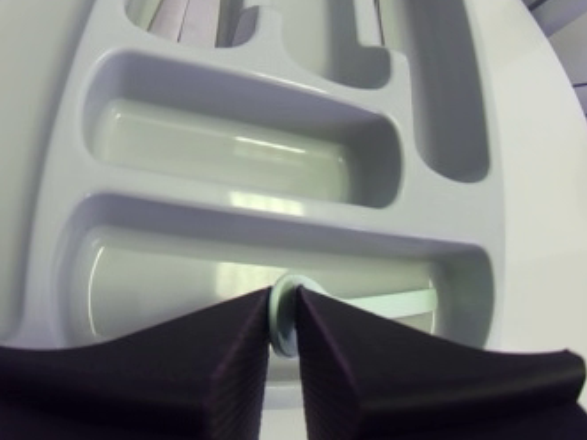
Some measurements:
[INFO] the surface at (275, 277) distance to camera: 17 centimeters.
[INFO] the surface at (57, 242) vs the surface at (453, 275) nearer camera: The surface at (57, 242).
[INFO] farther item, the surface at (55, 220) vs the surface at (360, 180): The surface at (360, 180).
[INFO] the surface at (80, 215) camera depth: 12 centimeters.
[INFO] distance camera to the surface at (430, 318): 20 centimeters.
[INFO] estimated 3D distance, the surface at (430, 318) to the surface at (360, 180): 8 centimeters.
